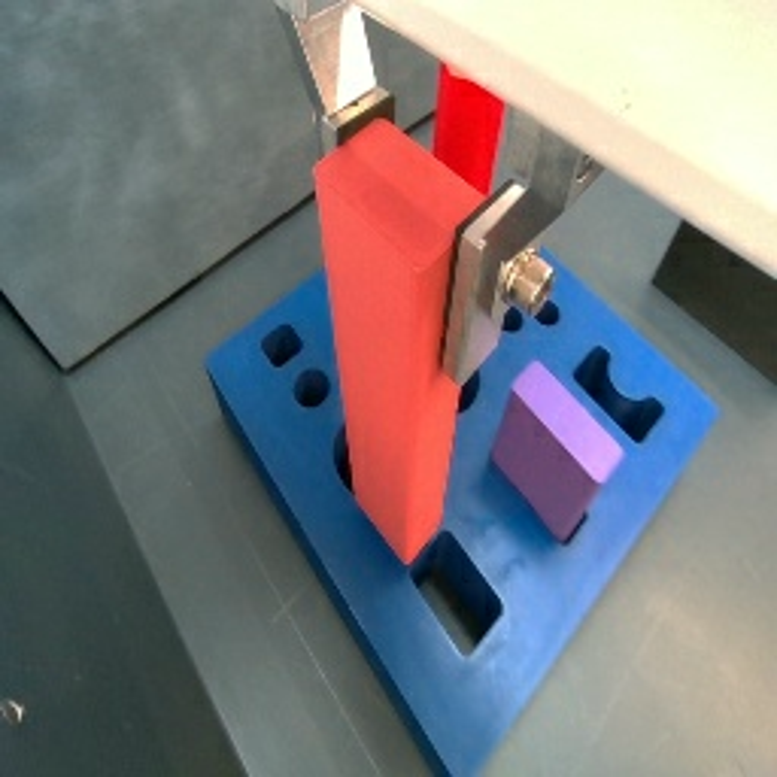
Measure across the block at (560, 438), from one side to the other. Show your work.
Physical span ≈ 5.1 cm
Edge pixels: (515, 484), (588, 411)
Apparent span = √((588 − 515)² + (484 − 411)²) = 103 px
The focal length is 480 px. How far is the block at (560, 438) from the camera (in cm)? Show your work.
Distance from the camera = focal length × physical span ÷ apparent span = 480 × 5.1 ÷ 103 = 23.8 cm
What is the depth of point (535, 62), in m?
0.070
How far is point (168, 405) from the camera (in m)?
0.344
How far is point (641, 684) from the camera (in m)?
0.267
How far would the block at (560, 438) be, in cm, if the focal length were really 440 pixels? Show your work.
Distance from the camera = focal length × physical span ÷ apparent span = 440 × 5.1 ÷ 103 = 21.8 cm
